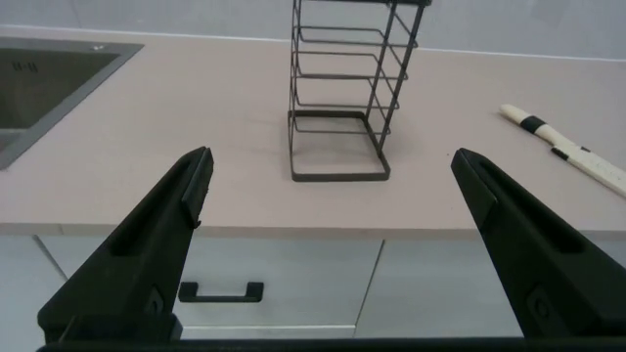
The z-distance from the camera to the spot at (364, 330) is 0.46 metres.
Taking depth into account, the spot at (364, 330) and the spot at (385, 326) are 0.03 metres apart.
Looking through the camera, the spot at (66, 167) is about 0.36 metres away.
